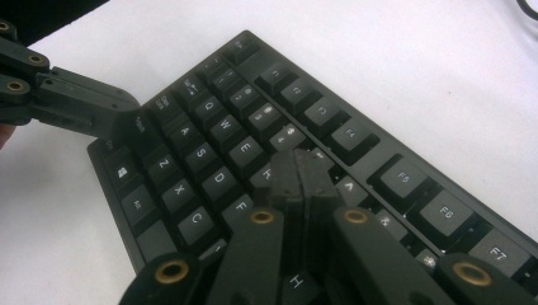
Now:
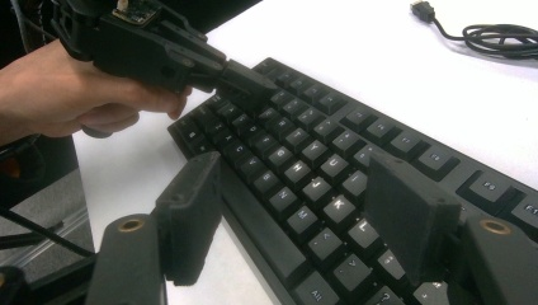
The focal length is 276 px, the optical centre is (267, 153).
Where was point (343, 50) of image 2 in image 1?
[359, 22]
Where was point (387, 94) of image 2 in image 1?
[434, 115]
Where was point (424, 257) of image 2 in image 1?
on the gripper
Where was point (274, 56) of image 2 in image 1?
[254, 23]
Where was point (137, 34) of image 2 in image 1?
out of view
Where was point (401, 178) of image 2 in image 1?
on the gripper
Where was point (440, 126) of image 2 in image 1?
[530, 191]
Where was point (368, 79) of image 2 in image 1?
[402, 81]
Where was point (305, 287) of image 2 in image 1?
out of view
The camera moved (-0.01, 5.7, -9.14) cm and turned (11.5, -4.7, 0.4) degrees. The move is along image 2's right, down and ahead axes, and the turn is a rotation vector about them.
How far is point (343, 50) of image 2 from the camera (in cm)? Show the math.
Match in image 1: (359, 22)
Lens distortion: small
Corrected for the turn = (359, 22) rotated by (-11.5, 4.7, -0.4) degrees = (377, 81)
Parallax in x = 377 - 343 = 34 px
Pixels from centre = 377 - 267 = 110 px
Depth = (focal length * move right - pixels from centre * move ahead) / parallax = (276 * (-0.01) - 110 * (-9.14)) / 34 = (-2.76 - (-1005.4)) / 34 = 1002.64 / 34 = 29.5 cm
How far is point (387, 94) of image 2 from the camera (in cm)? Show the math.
Match in image 1: (434, 115)
Lens distortion: small
Corrected for the turn = (434, 115) rotated by (-11.5, 4.7, -0.4) degrees = (465, 169)
Parallax in x = 465 - 387 = 78 px
Pixels from centre = 465 - 267 = 198 px
Depth = (focal length * move right - pixels from centre * move ahead) / parallax = (276 * (-0.01) - 198 * (-9.14)) / 78 = (-2.76 - (-1809.72)) / 78 = 1806.96 / 78 = 23.2 cm
